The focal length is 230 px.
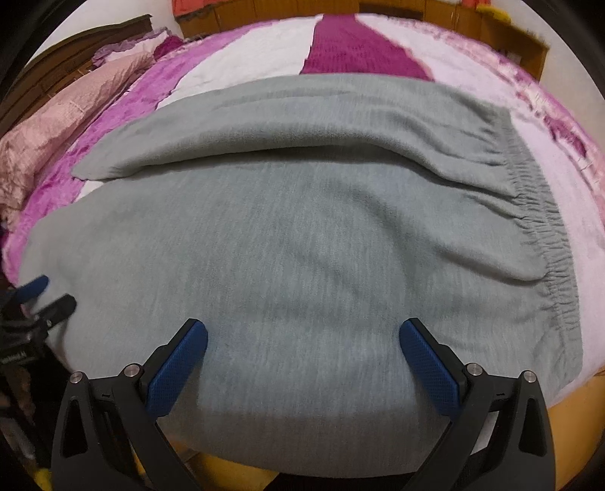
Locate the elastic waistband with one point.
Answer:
[545,227]

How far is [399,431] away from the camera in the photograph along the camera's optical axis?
7.3 centimetres

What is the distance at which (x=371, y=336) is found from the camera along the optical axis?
0.094m

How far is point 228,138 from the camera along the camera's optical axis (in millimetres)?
144

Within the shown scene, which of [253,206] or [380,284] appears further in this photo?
[253,206]

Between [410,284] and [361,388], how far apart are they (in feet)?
0.169

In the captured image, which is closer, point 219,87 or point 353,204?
point 353,204

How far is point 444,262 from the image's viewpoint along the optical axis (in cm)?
10.1

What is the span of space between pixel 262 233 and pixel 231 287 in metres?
0.032

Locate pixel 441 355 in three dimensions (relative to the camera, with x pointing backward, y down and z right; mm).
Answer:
(-69, 38, 51)

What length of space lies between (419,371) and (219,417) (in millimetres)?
92

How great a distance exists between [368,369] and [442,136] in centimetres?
17.4

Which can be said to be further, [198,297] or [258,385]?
[198,297]

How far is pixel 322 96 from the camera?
17.8 centimetres

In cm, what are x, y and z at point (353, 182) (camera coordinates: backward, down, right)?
(-12.2, -3.9, 2.8)

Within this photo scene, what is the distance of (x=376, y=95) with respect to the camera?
6.67 inches

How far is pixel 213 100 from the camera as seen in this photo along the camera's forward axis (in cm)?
23.0

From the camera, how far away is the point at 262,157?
5.72 inches
